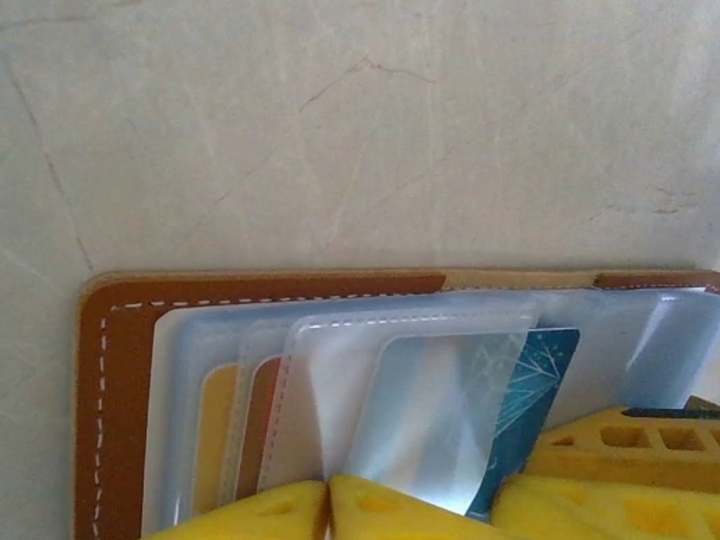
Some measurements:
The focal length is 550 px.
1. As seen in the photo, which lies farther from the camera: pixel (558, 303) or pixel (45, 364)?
pixel (558, 303)
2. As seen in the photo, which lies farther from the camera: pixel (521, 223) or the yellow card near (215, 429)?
pixel (521, 223)
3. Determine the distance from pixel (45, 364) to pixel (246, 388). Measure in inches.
1.1 inches
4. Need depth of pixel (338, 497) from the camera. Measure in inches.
3.1 inches
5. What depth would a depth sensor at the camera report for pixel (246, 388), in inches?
3.1 inches
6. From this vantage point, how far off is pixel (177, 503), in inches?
3.2 inches
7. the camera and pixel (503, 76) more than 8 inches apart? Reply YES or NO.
NO
